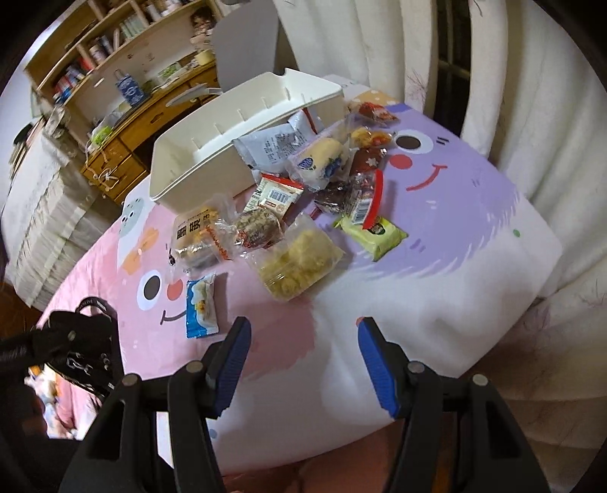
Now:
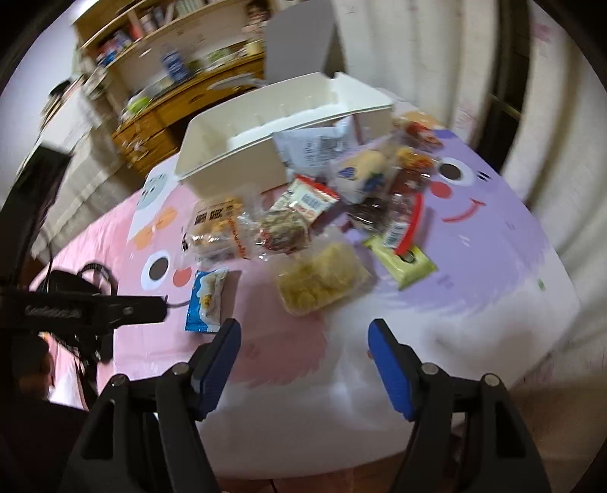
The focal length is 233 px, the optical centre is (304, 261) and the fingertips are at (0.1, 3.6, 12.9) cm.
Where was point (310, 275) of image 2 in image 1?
[288, 263]
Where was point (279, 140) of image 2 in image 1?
[239, 145]
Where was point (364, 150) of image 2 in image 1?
[318, 139]
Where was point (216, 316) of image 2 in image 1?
[213, 318]
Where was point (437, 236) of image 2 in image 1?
[403, 205]
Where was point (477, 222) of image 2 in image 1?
[441, 184]
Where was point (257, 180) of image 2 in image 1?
[226, 186]
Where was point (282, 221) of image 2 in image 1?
[255, 219]
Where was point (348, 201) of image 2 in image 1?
[313, 189]
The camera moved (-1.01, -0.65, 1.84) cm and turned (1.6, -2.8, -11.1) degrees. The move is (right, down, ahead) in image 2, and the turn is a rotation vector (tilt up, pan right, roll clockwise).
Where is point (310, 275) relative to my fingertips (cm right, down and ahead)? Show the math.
Same point in image 1: (288, 263)
Lens distortion: small
Without the rotation = (288, 263) rotated by (-1.6, 2.8, 11.1) degrees = (299, 267)
Disparity in x = 299 - 310 = -11 px
Pixels from centre = 299 - 304 = -5 px
Depth = (focal length * move right - pixels from centre * move ahead) / disparity = (233 * (-1.01) - (-5) * 1.84) / (-11) = (-235.33 - (-9.2)) / (-11) = -226.13 / (-11) = 20.6 cm
Right of the camera = (x - centre x) * depth / focal length = (310 - 304) * 20.6 / 233 = 0.5 cm
Down from the camera = (y - centre y) * depth / focal length = (275 - 261) * 20.6 / 233 = 1.2 cm
From the fingertips = (right, down, depth) - fingertips = (0.5, 1.2, 20.6) - (0.1, 3.6, 12.9) = (0.4, -2.4, 7.7) cm
Is that point where the fingertips would close? no
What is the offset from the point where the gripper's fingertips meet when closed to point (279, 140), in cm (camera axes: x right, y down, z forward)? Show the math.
Same point in image 1: (239, 145)
Lens distortion: too large to triangulate
Depth by eye: about 24.8 cm
Right of the camera: about -3.0 cm
Down from the camera: about -14.3 cm
From the fingertips = (right, down, depth) - fingertips = (-3.0, -14.3, 24.8) - (0.1, 3.6, 12.9) = (-3.1, -17.9, 11.9) cm
Is that point where the fingertips would close? no
